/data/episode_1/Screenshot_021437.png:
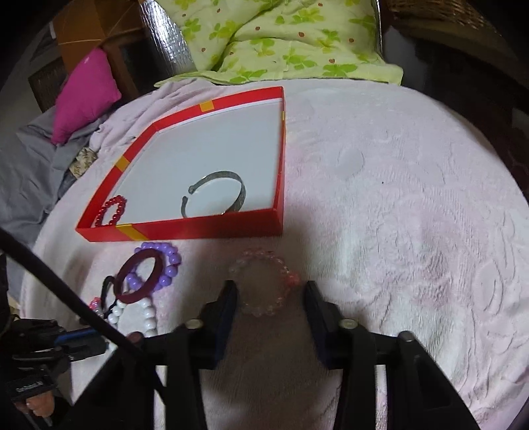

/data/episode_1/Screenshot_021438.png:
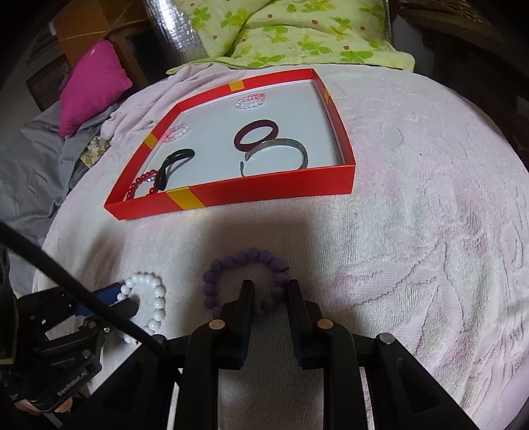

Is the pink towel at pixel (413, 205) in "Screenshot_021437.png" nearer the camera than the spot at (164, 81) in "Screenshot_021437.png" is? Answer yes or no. yes
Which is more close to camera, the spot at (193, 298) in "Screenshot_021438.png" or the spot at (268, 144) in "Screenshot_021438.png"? the spot at (193, 298) in "Screenshot_021438.png"
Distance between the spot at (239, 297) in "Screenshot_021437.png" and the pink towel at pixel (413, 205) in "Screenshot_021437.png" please 16.2 cm
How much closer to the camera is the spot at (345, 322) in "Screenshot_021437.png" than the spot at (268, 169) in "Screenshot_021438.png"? 9.7 cm
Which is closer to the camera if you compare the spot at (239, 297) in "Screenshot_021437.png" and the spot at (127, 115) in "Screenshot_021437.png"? the spot at (239, 297) in "Screenshot_021437.png"
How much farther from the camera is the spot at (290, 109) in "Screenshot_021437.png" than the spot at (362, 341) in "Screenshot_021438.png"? 20.4 cm
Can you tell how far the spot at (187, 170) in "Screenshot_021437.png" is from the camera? 21.6 cm
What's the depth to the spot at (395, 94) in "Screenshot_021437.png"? 30.4 cm
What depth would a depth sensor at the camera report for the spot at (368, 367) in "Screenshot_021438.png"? 6.3 cm
